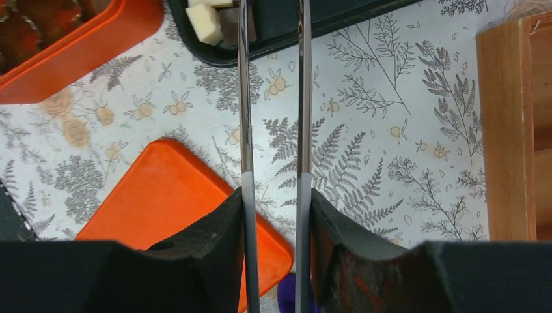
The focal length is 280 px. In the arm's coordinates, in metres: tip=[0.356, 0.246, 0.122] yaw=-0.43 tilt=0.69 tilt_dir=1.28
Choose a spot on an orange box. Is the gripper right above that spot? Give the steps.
Orange box: at (129, 21)
Going straight down, the gripper lands at: (293, 156)
Error right in the picture ≈ -0.122 m
Error up in the picture ≈ 0.110 m
Picture right, in the arm's axes = (cos(yaw), sin(yaw)) = (cos(-0.43), sin(-0.43)) = (0.909, -0.417)
Picture up, in the arm's axes = (-sin(yaw), cos(yaw)) = (0.417, 0.909)
Move = error right × picture right + error up × picture up = -0.122 × (0.909, -0.417) + 0.110 × (0.417, 0.909) = (-0.065, 0.151) m
New position = tip + move = (0.356, 0.246) + (-0.065, 0.151) = (0.291, 0.397) m
Length of the move = √((-0.065)² + 0.151²) = 0.164 m
Lined up (within 0.02 m)? 0.164 ≥ 0.02, so no
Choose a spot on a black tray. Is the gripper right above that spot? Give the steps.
Black tray: at (336, 14)
Going straight down, the gripper lands at: (293, 156)
Error right in the picture ≈ 0.036 m
Error up in the picture ≈ 0.119 m
Picture right, in the arm's axes = (cos(yaw), sin(yaw)) = (cos(-0.43), sin(-0.43)) = (0.909, -0.417)
Picture up, in the arm's axes = (-sin(yaw), cos(yaw)) = (0.417, 0.909)
Move = error right × picture right + error up × picture up = 0.036 × (0.909, -0.417) + 0.119 × (0.417, 0.909) = (0.082, 0.093) m
New position = tip + move = (0.356, 0.246) + (0.082, 0.093) = (0.438, 0.339) m
Length of the move = √(0.082² + 0.093²) = 0.124 m
Lined up (within 0.02 m)? 0.124 ≥ 0.02, so no
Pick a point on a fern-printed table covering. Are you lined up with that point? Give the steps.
Fern-printed table covering: at (397, 160)
Going straight down, the gripper lands at: (293, 156)
Error right in the picture ≈ 0.092 m
Error up in the picture ≈ -0.002 m
Picture right, in the arm's axes = (cos(yaw), sin(yaw)) = (cos(-0.43), sin(-0.43)) = (0.909, -0.417)
Picture up, in the arm's axes = (-sin(yaw), cos(yaw)) = (0.417, 0.909)
Move = error right × picture right + error up × picture up = 0.092 × (0.909, -0.417) + (-0.002) × (0.417, 0.909) = (0.083, -0.040) m
New position = tip + move = (0.356, 0.246) + (0.083, -0.040) = (0.439, 0.206) m
Length of the move = √(0.083² + (-0.040)²) = 0.092 m
Lined up (within 0.02 m)? 0.092 ≥ 0.02, so no
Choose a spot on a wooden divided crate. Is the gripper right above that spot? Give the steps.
Wooden divided crate: at (514, 45)
Going straight down, the gripper lands at: (293, 156)
Error right in the picture ≈ 0.147 m
Error up in the picture ≈ 0.083 m
Picture right, in the arm's axes = (cos(yaw), sin(yaw)) = (cos(-0.43), sin(-0.43)) = (0.909, -0.417)
Picture up, in the arm's axes = (-sin(yaw), cos(yaw)) = (0.417, 0.909)
Move = error right × picture right + error up × picture up = 0.147 × (0.909, -0.417) + 0.083 × (0.417, 0.909) = (0.168, 0.014) m
New position = tip + move = (0.356, 0.246) + (0.168, 0.014) = (0.524, 0.260) m
Length of the move = √(0.168² + 0.014²) = 0.169 m
Lined up (within 0.02 m)? 0.169 ≥ 0.02, so no
